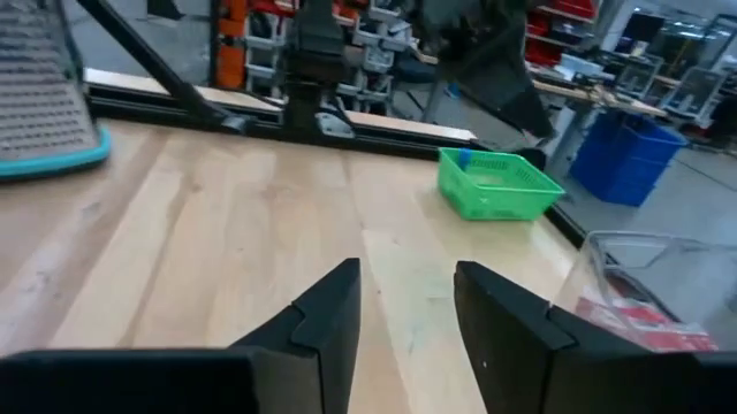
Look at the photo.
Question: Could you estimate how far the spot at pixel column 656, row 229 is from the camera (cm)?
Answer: 261 centimetres

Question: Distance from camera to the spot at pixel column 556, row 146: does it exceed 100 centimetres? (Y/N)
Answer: Y

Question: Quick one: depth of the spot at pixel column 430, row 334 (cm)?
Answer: 32 centimetres

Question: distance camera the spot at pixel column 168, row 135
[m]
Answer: 0.50 metres

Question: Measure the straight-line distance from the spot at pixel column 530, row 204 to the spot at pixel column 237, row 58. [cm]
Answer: 230 centimetres

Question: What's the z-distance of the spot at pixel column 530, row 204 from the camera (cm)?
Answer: 50 centimetres

